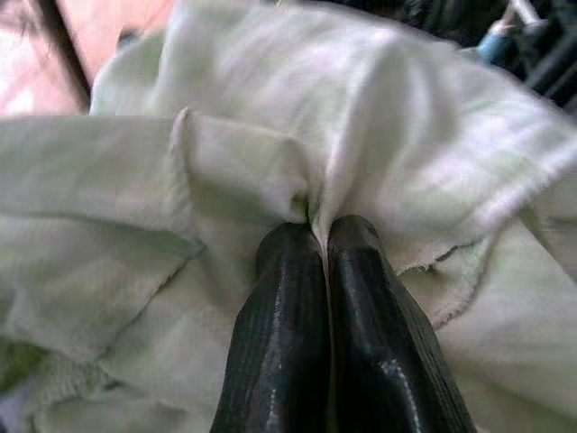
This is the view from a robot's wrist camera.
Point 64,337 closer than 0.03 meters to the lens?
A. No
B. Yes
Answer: A.
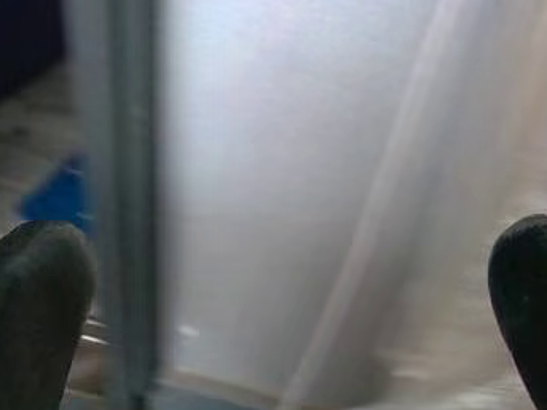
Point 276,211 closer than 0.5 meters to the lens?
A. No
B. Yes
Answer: A.
